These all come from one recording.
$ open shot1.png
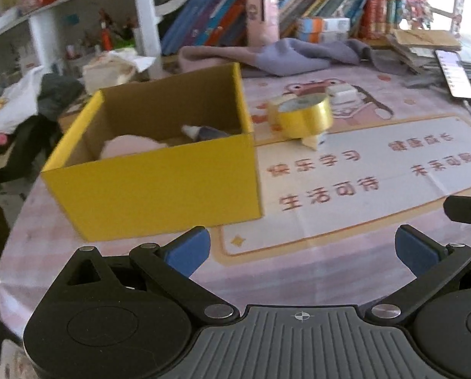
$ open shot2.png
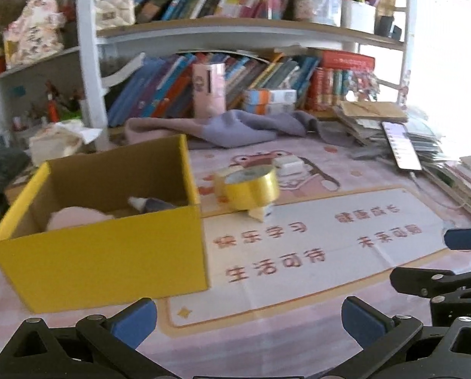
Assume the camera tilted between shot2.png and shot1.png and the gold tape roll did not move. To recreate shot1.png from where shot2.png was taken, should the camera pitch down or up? down
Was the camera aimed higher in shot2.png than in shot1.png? yes
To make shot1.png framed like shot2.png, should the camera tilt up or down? up
